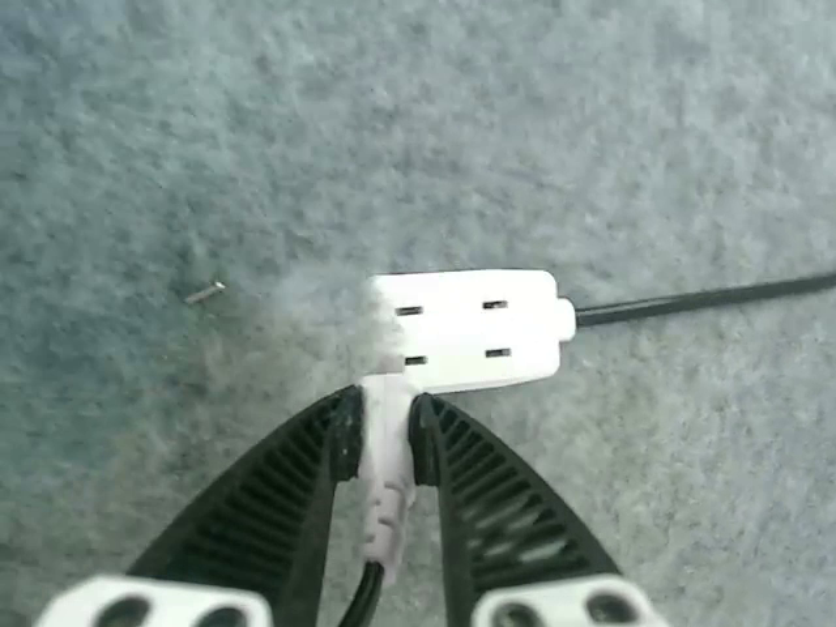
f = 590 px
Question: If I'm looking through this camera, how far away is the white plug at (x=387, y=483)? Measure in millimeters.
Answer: 123 millimeters

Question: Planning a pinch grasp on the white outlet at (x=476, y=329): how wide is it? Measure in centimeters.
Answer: 3.1 centimeters

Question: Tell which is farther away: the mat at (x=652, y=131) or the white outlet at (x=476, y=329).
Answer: the mat

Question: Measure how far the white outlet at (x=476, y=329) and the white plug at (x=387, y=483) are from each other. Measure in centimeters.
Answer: 4.5 centimeters

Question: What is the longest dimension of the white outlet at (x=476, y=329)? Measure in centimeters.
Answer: 4.9 centimeters

